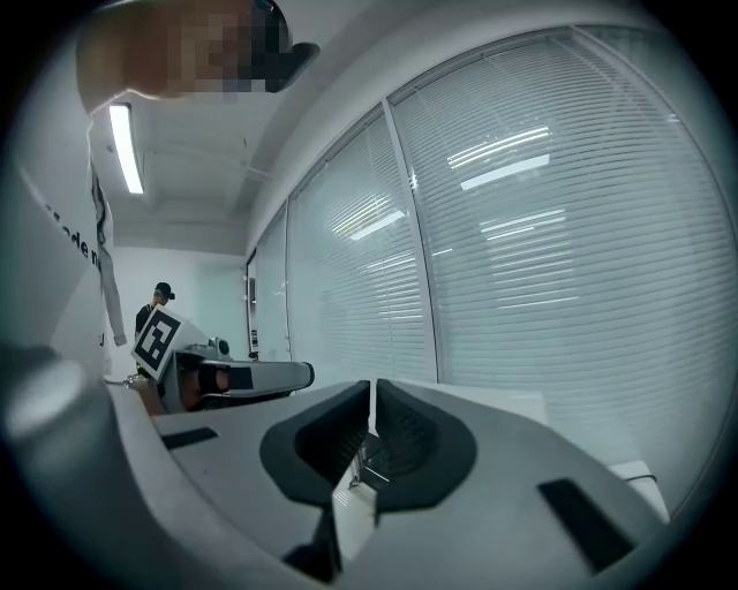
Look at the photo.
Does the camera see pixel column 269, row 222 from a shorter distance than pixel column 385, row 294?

No.

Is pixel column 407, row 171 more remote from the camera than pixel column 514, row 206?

Yes.

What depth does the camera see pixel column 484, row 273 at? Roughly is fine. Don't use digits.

Forty-one centimetres.

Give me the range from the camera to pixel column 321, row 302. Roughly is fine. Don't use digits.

Ninety-one centimetres.

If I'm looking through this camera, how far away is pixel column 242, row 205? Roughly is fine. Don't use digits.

Two hundred forty-five centimetres.

